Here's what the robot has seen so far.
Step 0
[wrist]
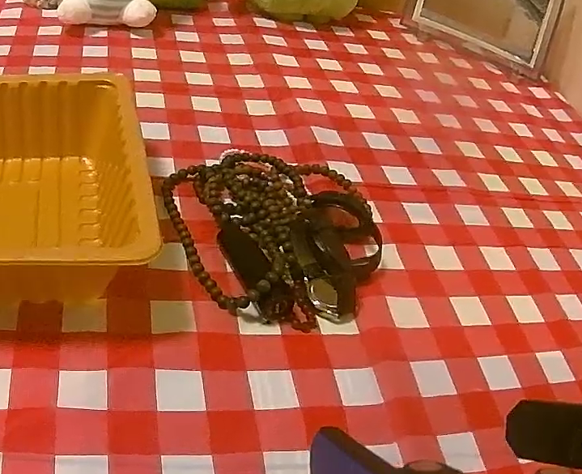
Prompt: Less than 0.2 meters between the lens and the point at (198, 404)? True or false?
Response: false

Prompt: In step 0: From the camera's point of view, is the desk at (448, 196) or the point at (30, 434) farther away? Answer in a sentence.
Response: The desk at (448, 196) is further.

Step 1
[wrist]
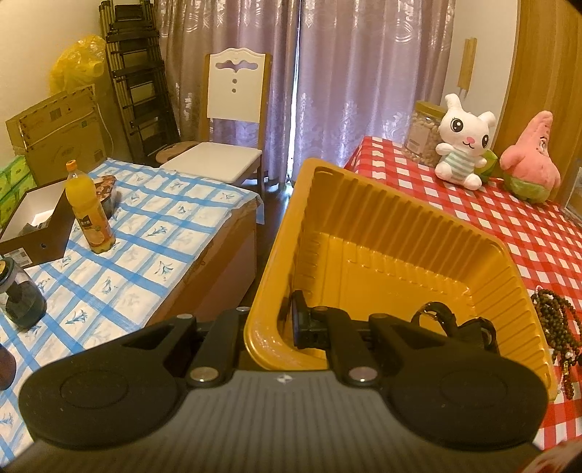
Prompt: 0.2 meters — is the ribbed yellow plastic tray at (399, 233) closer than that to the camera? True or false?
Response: false

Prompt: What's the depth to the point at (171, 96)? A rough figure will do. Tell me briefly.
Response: 1.74 meters.

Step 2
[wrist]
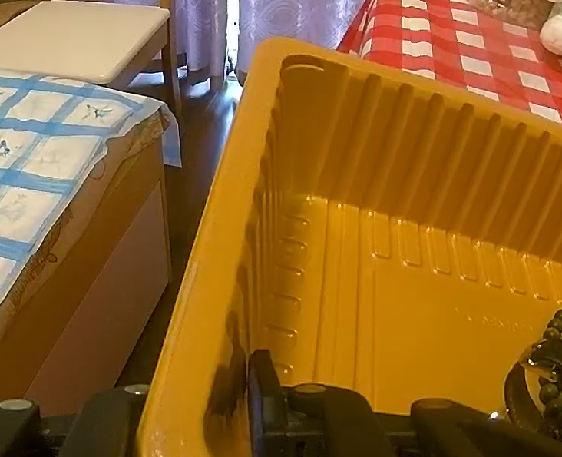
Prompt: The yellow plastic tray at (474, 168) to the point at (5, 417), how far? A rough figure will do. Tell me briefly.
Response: Just about 0.24 meters.

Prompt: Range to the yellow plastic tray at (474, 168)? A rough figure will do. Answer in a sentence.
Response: It's 0.27 meters away.

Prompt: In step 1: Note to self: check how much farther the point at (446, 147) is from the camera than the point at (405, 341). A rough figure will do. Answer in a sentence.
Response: That's about 0.39 meters.

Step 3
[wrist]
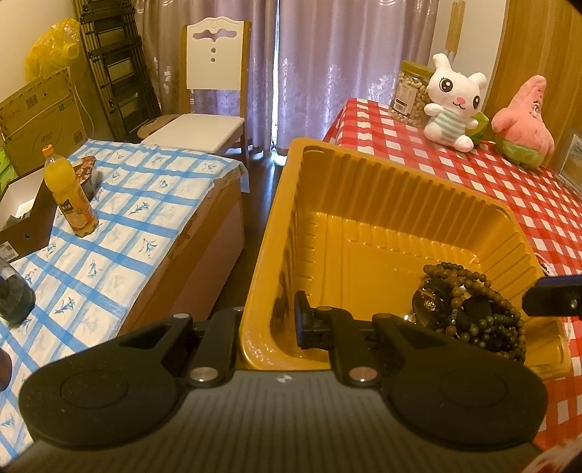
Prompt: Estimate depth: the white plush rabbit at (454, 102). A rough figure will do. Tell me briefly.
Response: About 0.40 meters from the camera.

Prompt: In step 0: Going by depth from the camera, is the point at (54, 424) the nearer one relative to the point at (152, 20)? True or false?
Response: true

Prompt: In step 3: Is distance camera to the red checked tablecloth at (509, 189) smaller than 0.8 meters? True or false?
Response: true

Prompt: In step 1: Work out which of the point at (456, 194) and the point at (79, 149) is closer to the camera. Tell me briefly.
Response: The point at (456, 194), by the look of it.

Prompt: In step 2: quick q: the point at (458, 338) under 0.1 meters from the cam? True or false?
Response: false

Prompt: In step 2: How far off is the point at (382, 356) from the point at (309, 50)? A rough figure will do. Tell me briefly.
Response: About 0.13 meters.

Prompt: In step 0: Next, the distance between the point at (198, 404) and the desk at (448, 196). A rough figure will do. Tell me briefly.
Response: Roughly 0.32 meters in a straight line.

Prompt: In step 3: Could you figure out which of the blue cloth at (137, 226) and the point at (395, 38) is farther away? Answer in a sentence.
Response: The point at (395, 38) is the more distant one.

